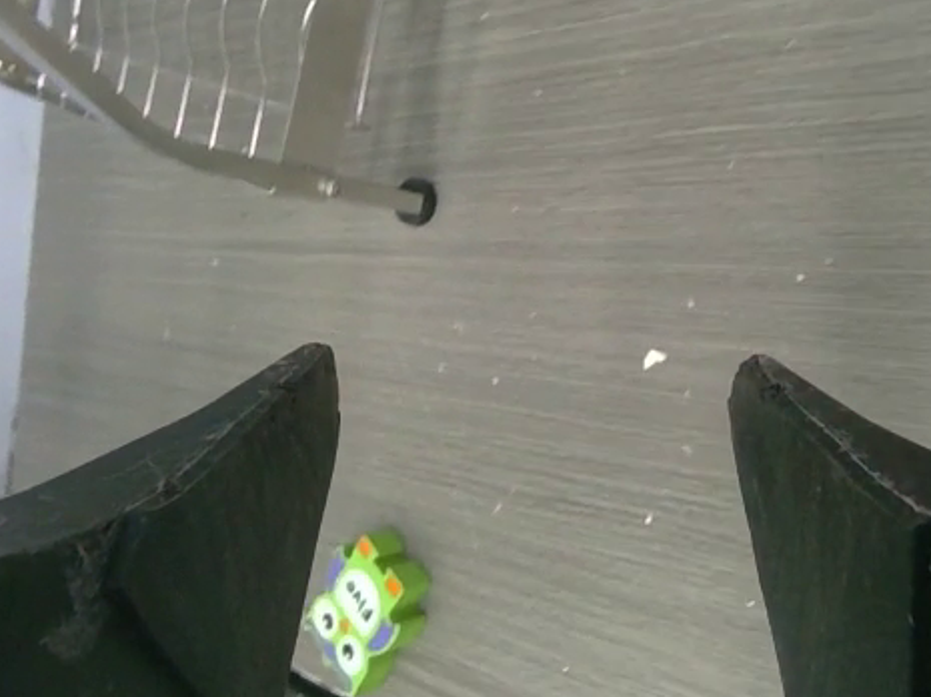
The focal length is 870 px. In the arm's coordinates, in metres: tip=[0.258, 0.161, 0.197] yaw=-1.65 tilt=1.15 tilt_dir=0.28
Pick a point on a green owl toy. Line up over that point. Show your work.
Green owl toy: at (363, 613)
Where the gripper would land: (877, 381)
Error right in the image ≈ -0.239 m
Error up in the image ≈ -0.105 m
Image right, in the arm's axes = (cos(yaw), sin(yaw)) = (cos(-1.65), sin(-1.65)) = (-0.079, -0.997)
Image up, in the arm's axes = (-sin(yaw), cos(yaw)) = (0.997, -0.079)
Move = error right × image right + error up × image up = -0.239 × (-0.079, -0.997) + (-0.105) × (0.997, -0.079) = (-0.086, 0.247) m
New position = tip + move = (0.258, 0.161) + (-0.086, 0.247) = (0.172, 0.408) m
Length of the move = √((-0.086)² + 0.247²) = 0.262 m
Lined up already (within 0.02 m)? 0.262 ≥ 0.02, so no
